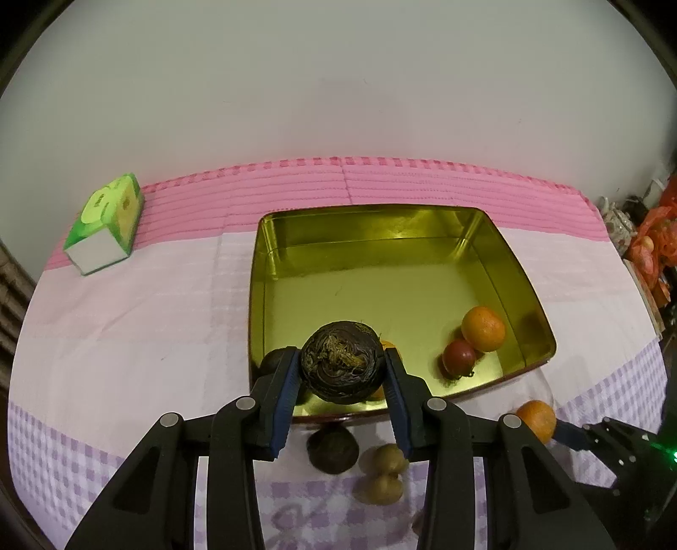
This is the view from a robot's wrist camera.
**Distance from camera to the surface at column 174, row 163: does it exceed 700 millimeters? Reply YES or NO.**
NO.

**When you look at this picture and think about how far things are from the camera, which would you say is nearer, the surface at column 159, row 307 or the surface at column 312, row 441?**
The surface at column 312, row 441 is in front.

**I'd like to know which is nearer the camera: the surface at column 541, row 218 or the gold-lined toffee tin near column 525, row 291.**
The gold-lined toffee tin near column 525, row 291, by the look of it.

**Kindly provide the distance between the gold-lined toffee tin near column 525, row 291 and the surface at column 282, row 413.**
Somewhere around 226 millimeters.

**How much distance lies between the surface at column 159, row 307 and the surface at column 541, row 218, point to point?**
roughly 554 millimeters

